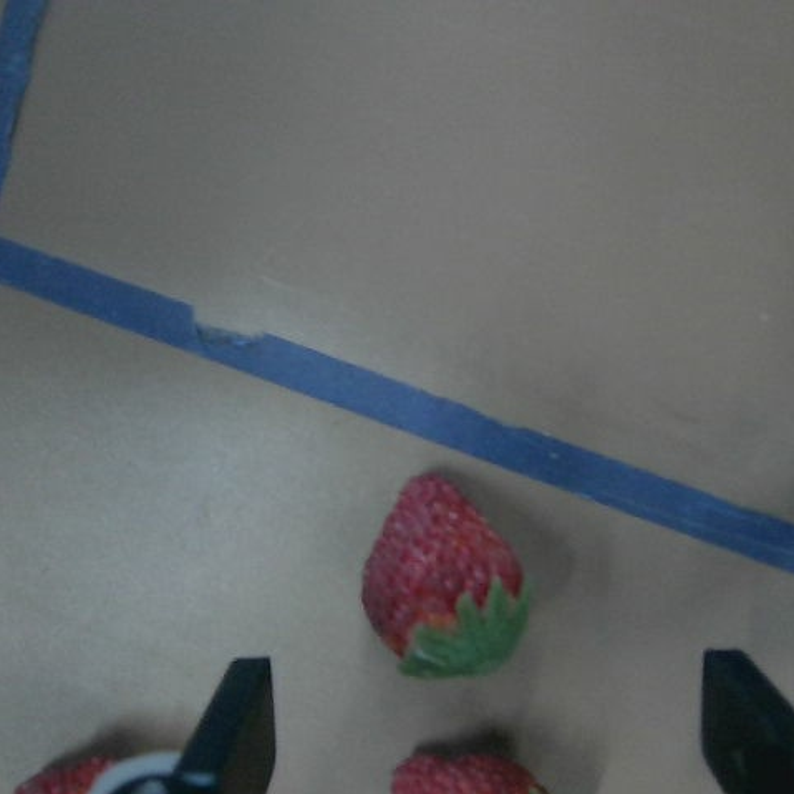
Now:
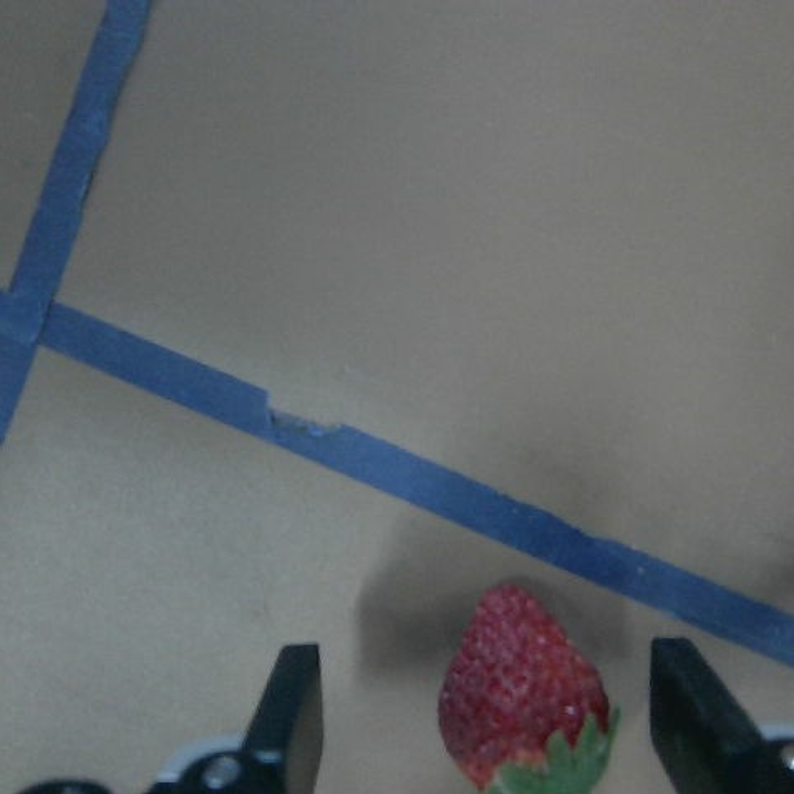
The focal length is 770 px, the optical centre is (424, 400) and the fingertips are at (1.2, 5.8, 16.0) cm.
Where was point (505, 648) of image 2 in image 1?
[418, 524]
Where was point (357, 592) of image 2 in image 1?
[288, 493]
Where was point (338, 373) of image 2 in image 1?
[259, 285]
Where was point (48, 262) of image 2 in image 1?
out of view
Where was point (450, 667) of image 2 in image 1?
[372, 547]
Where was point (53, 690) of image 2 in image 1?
[13, 605]
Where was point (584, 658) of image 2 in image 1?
[496, 533]
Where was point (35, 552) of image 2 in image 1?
out of view
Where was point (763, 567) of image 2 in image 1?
[671, 446]
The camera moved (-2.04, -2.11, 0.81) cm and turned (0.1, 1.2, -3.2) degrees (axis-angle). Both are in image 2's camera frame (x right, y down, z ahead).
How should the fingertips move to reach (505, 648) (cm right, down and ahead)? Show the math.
Same point in image 1: (418, 524)
Lens distortion: small
With the camera's turn undone = (418, 524) rotated by (-0.1, -1.2, 3.2) degrees = (395, 524)
Shift in y = 524 - 648 = -124 px
Pixels from centre = 524 - 400 = 124 px
Depth = (focal length * move down - pixels from centre * move ahead) / shift = (770 * (-2.11) - 124 * 0.81) / (-124) = (-1624.7 - 100.44) / (-124) = -1725.14 / (-124) = 13.9 cm
Right of the camera = (x - centre x) * depth / focal length = (505 - 424) * 13.9 / 770 = 1.5 cm
Down from the camera = (y - centre y) * depth / focal length = (648 - 400) * 13.9 / 770 = 4.5 cm
From the fingertips = (right, down, depth) - fingertips = (1.5, 4.5, 13.9) - (1.2, 5.8, 16.0) = (0.3, -1.3, -2.1) cm
Between the fingers? maybe
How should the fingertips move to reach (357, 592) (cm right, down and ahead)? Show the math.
Same point in image 1: (288, 493)
Lens distortion: small
With the camera's turn undone = (288, 493) rotated by (-0.1, -1.2, 3.2) degrees = (266, 487)
Shift in y = 487 - 592 = -105 px
Pixels from centre = 487 - 400 = 87 px
Depth = (focal length * move down - pixels from centre * move ahead) / shift = (770 * (-2.11) - 87 * 0.81) / (-105) = (-1624.7 - 70.47) / (-105) = -1695.17 / (-105) = 16.1 cm
Right of the camera = (x - centre x) * depth / focal length = (357 - 424) * 16.1 / 770 = -1.4 cm
Down from the camera = (y - centre y) * depth / focal length = (592 - 400) * 16.1 / 770 = 4.0 cm
From the fingertips = (right, down, depth) - fingertips = (-1.4, 4.0, 16.1) - (1.2, 5.8, 16.0) = (-2.6, -1.8, 0.1) cm
Between the fingers? no
